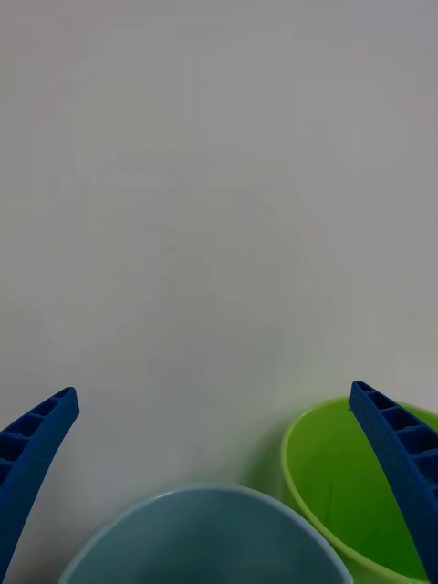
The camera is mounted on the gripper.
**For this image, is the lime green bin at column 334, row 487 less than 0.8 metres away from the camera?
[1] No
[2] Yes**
2

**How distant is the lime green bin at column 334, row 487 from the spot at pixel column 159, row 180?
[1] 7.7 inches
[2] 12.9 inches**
2

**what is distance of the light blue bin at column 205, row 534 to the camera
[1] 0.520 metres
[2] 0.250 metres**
2

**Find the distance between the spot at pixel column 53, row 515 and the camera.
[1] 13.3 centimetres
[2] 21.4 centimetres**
2

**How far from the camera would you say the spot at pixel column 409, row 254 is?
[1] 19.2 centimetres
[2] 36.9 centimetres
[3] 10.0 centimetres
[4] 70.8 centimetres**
2

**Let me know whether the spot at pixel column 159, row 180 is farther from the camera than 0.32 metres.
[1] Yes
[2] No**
2

